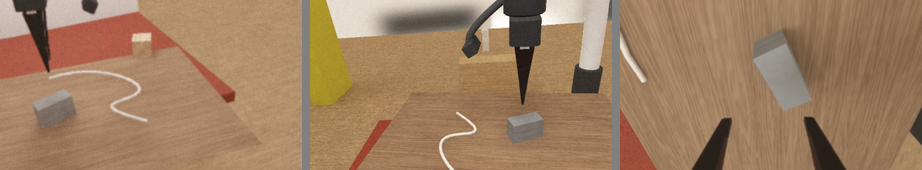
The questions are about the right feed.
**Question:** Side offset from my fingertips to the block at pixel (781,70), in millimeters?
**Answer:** Right 14 mm

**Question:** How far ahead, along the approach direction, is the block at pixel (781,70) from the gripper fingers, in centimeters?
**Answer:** 6.8 cm

